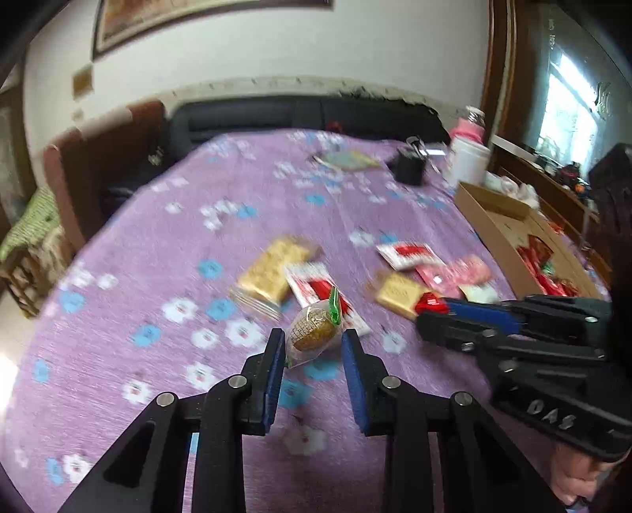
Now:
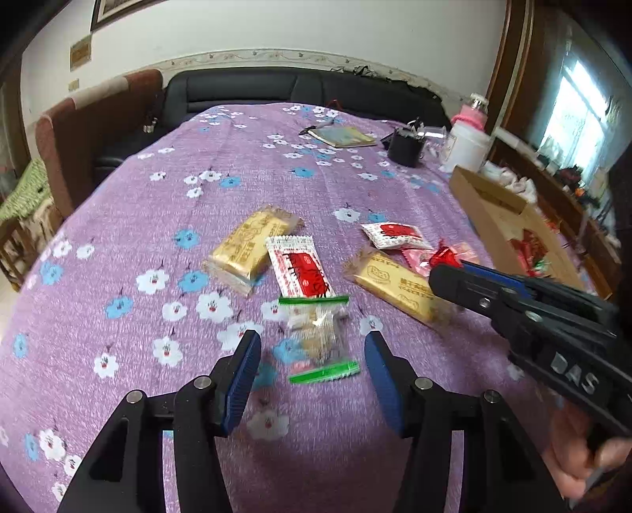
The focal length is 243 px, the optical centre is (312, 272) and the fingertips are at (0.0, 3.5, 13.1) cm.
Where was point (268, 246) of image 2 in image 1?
[285, 274]
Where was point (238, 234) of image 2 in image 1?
[261, 263]
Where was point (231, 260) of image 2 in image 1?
[257, 287]
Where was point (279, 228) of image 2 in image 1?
[299, 255]
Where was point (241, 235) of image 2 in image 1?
[264, 263]
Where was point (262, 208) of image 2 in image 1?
[280, 236]
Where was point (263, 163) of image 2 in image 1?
[276, 192]
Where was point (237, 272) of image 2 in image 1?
[264, 298]
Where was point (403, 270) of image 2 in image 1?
[419, 287]
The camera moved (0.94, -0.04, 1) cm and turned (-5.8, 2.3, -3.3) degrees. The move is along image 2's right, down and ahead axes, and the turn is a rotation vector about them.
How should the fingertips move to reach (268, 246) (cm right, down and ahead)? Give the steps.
Match in image 1: (285, 274)
Lens distortion: small
With the camera's turn undone = (285, 274) rotated by (5.8, -2.3, 3.3) degrees = (276, 247)
Shift in x = 276 - 268 = 8 px, too small to triangulate
Depth by eye: about 17.6 cm
Right of the camera = (x - centre x) * depth / focal length = (268 - 312) * 17.6 / 243 = -3.2 cm
Down from the camera = (y - centre y) * depth / focal length = (246 - 272) * 17.6 / 243 = -1.9 cm
From the fingertips = (right, down, depth) - fingertips = (-3.2, -1.9, 17.6) - (0.0, 3.5, 13.1) = (-3.2, -5.4, 4.5) cm
Between the fingers? no
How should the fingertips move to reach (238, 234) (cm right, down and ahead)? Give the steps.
Match in image 1: (261, 263)
Lens distortion: too large to triangulate
Depth by eye: about 18.0 cm
Right of the camera: about -5.7 cm
Down from the camera: about -2.9 cm
From the fingertips = (right, down, depth) - fingertips = (-5.7, -2.9, 18.0) - (0.0, 3.5, 13.1) = (-5.7, -6.4, 4.9) cm
Between the fingers? no
